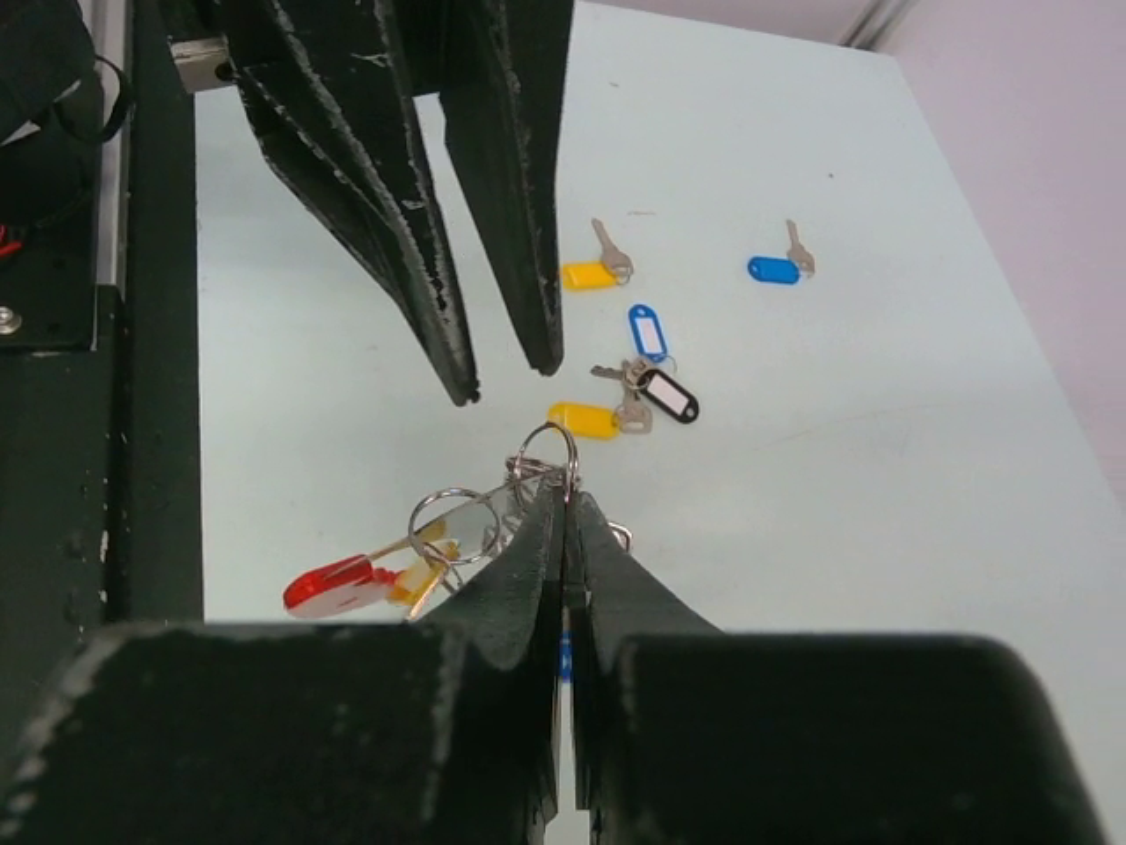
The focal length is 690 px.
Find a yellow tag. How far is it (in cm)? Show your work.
Position in the image: (588, 421)
Endpoints: (547, 415), (615, 425)
Size in pixels = sqrt((615 - 547)^2 + (425 - 415)^2) = 69 px
Real size: about 4.5 cm
Distance = focal length * real size / size in pixels = 690 * 4.5 / 69 = 45.0 cm
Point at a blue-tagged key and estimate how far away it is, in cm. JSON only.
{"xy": [776, 271], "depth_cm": 55.5}
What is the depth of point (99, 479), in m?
0.343
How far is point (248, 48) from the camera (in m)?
0.118
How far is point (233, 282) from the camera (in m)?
0.410
